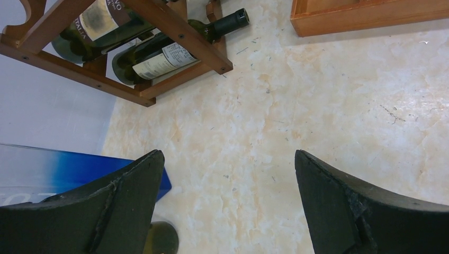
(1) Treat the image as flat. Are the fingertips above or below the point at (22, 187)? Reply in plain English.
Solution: In the image, the fingertips are above the point at (22, 187).
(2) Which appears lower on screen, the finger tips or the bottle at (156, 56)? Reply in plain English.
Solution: In the photo, the finger tips appear lower than the bottle at (156, 56).
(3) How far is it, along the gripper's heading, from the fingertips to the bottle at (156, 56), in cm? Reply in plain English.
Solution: The forward offset of the bottle at (156, 56) from the gripper's fingertips along the gripper's axis is 30.0 centimetres.
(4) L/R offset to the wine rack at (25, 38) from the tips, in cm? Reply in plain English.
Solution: Taken left-right from the claw, the wine rack at (25, 38) is located 27.1 centimetres left.
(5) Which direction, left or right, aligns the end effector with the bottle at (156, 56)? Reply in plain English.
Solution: For alignment with the bottle at (156, 56), the direction of travel is left.
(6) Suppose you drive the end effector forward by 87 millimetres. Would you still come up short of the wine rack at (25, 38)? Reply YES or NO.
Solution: YES
